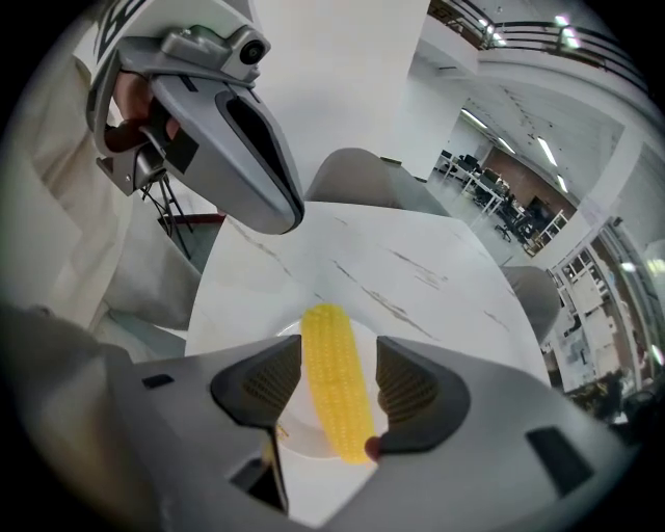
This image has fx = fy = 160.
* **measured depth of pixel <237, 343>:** 15 centimetres
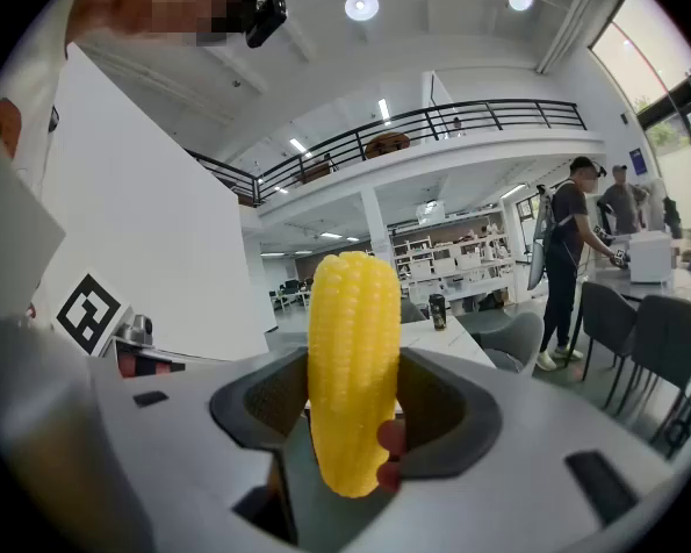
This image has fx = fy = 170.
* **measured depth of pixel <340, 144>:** 297 centimetres
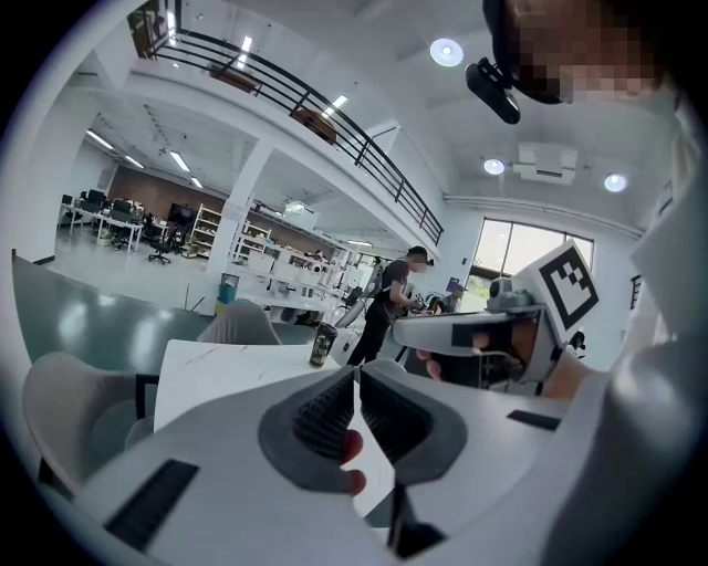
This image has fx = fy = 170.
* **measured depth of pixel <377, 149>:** 269 centimetres
